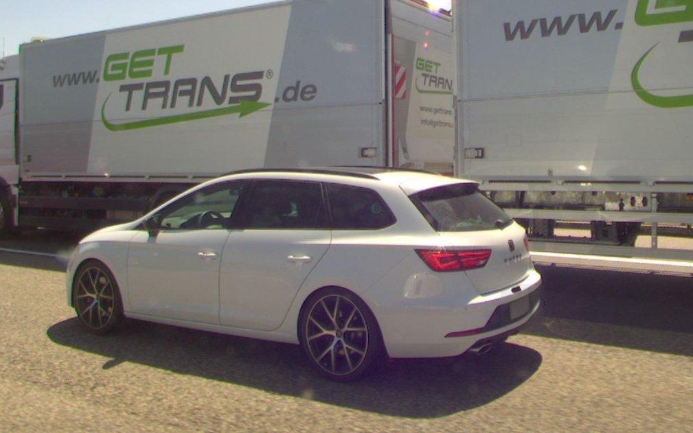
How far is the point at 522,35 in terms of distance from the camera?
7367 mm

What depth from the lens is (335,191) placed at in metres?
5.03

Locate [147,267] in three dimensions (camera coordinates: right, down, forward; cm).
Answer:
(-163, 40, 580)

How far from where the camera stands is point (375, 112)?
28.1 ft

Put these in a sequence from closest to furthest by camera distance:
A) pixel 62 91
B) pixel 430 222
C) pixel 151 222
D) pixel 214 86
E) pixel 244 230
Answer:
pixel 430 222 → pixel 244 230 → pixel 151 222 → pixel 214 86 → pixel 62 91

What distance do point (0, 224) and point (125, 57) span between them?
15.4ft

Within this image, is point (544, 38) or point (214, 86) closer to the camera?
point (544, 38)

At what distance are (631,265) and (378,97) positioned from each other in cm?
429

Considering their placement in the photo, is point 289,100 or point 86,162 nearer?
point 289,100

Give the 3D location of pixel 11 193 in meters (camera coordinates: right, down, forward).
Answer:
(-6.42, -0.45, 13.65)

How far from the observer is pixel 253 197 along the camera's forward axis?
17.5 ft

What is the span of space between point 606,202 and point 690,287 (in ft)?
5.06

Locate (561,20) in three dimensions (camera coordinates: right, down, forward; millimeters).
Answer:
(2363, -2070, 7094)

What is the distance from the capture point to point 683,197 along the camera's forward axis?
698 cm

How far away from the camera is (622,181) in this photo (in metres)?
6.80

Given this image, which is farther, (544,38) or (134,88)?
(134,88)

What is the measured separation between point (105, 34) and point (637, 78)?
29.0 ft

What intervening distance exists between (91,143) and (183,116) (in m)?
2.25

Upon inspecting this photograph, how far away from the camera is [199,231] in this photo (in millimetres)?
5548

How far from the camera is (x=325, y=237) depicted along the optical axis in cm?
484

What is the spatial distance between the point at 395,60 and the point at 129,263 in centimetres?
407

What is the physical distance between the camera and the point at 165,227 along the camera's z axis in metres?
5.83

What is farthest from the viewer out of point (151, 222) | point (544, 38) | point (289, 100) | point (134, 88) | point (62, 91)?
point (62, 91)
